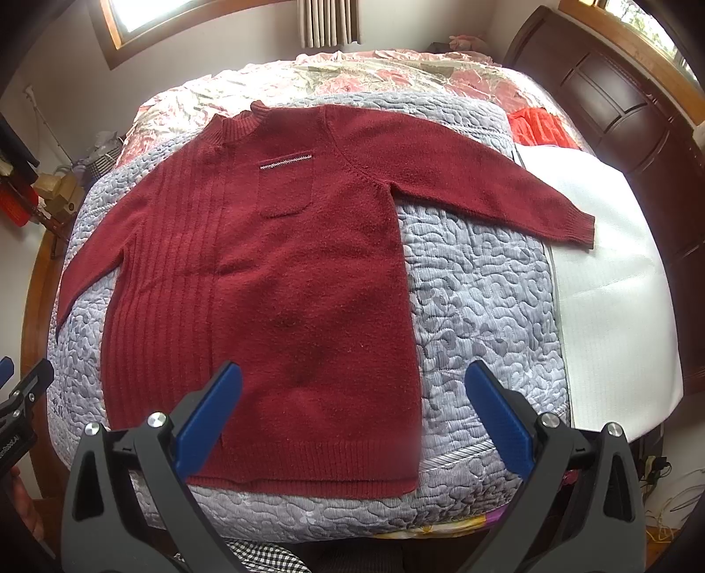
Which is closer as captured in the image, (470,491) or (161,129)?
(470,491)

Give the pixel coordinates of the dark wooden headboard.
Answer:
(617,102)

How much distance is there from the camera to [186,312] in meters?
0.356

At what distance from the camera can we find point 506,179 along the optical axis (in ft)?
1.373

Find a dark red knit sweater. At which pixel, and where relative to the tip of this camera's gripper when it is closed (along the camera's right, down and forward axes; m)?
[282, 282], offset (-0.098, -0.057, 0.235)

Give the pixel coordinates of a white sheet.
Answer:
(617, 282)

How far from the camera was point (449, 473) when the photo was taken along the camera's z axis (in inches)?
11.08

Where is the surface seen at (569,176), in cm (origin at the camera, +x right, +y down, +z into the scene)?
(49.7, -28.1, 43.9)

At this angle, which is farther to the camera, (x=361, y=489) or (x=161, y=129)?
(x=161, y=129)

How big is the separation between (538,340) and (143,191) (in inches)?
31.65

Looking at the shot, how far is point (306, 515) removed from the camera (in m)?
0.272

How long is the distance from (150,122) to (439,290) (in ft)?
5.001

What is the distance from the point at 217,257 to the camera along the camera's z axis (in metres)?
0.381

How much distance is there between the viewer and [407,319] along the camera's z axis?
1.108ft

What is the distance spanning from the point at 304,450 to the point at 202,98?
1479 mm

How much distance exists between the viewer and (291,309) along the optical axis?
353 millimetres

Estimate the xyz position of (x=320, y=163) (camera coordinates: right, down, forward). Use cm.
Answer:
(-5.5, -22.2, 41.2)

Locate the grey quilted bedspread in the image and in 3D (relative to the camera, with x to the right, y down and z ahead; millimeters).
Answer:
(480,300), at (179, 4, 356)

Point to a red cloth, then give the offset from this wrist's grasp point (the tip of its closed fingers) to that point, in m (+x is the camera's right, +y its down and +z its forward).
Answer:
(542, 128), offset (0.684, -0.651, 0.543)

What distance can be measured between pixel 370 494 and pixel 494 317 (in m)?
0.288

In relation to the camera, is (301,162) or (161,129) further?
(161,129)

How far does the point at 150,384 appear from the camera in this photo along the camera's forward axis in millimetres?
324
